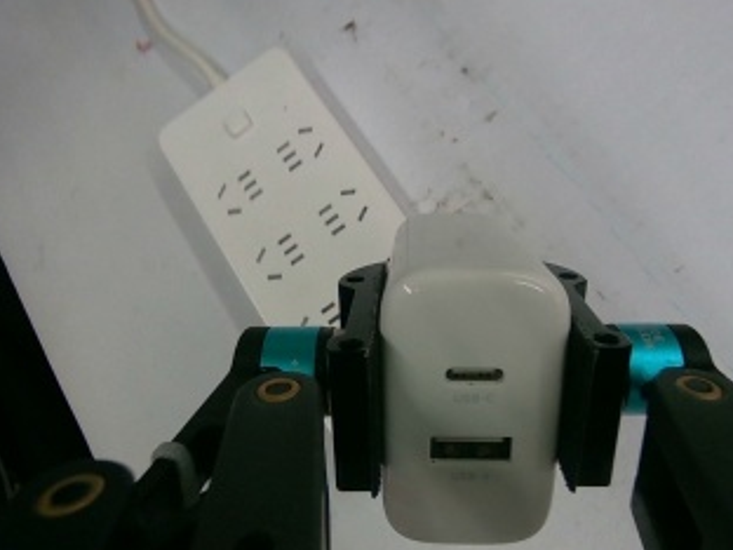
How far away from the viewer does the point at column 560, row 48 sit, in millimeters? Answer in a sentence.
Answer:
The point at column 560, row 48 appears at a camera distance of 270 mm.
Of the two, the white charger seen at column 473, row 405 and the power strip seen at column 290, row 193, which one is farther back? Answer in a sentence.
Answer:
Of the white charger seen at column 473, row 405 and the power strip seen at column 290, row 193, the camera is farther from the power strip.
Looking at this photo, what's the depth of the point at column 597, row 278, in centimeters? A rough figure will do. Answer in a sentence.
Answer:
The camera is separated from the point at column 597, row 278 by 25 cm.
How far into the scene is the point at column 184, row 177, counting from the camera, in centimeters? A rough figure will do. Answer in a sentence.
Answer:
The estimated depth of the point at column 184, row 177 from the camera is 28 cm.
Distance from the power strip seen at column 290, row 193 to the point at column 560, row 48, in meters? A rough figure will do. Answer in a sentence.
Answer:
The direct distance between the point at column 560, row 48 and the power strip seen at column 290, row 193 works out to 0.17 m.
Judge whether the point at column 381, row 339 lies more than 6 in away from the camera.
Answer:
No
